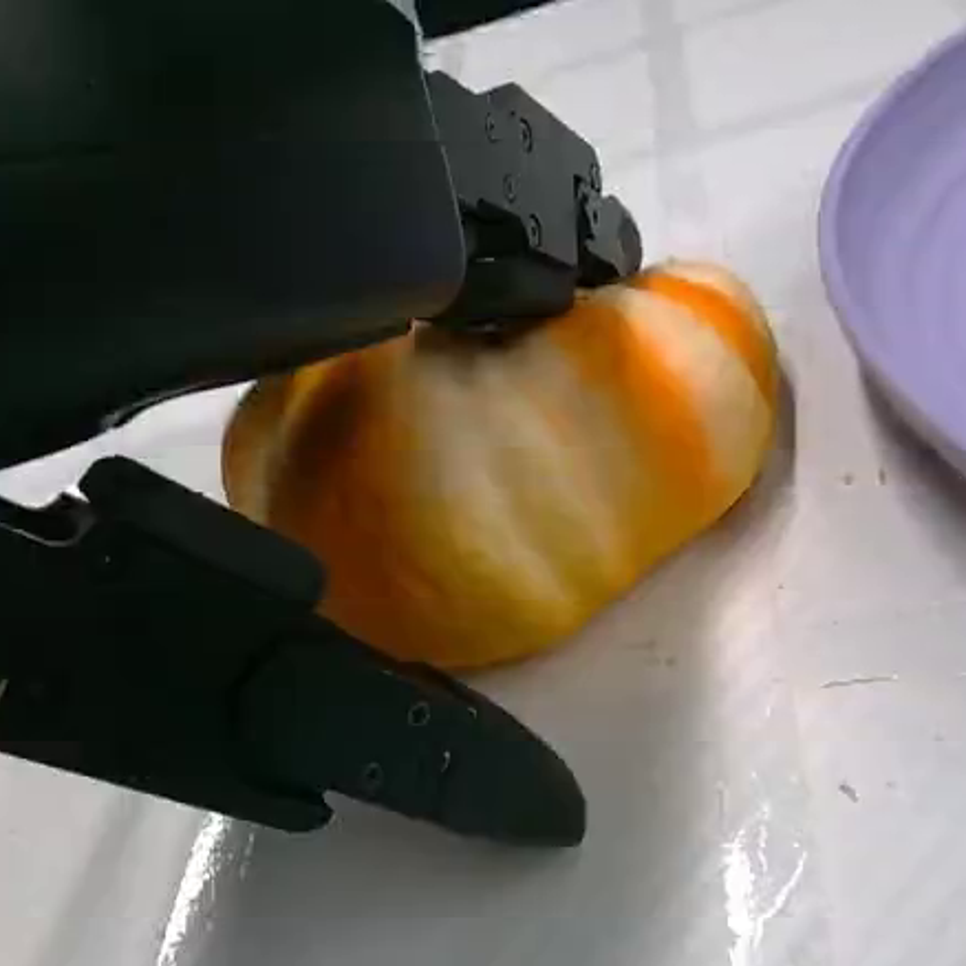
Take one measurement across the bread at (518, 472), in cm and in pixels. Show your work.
Actual size ≈ 5.2 cm
Edges: (473, 336), (572, 636)
Size in pixels = √((572 − 473)² + (636 − 336)²) = 316 px
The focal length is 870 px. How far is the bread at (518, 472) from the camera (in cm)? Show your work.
Distance from the camera = focal length × actual size ÷ size in pixels = 870 × 5.2 ÷ 316 = 14.3 cm
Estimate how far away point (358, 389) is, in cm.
13.5
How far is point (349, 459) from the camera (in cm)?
13.6
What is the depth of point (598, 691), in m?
0.144
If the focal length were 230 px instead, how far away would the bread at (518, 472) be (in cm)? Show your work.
Distance from the camera = focal length × actual size ÷ size in pixels = 230 × 5.2 ÷ 316 = 3.8 cm
